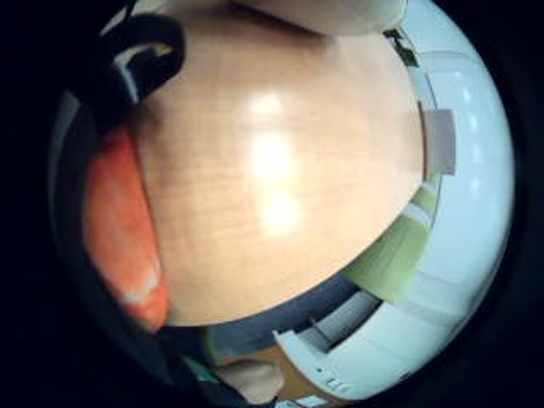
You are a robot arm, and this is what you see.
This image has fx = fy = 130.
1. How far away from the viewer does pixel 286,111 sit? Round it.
It's about 4 centimeters away.
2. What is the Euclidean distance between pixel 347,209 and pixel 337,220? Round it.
The distance is about 1 centimeter.
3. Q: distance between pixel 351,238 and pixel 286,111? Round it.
8 centimeters
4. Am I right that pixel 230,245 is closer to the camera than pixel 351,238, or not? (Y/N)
Y
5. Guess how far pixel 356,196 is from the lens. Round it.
About 7 centimeters from the camera.
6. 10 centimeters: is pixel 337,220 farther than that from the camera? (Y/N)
N
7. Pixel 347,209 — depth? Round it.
Roughly 7 centimeters.
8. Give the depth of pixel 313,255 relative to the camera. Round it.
Looks like 6 centimeters.
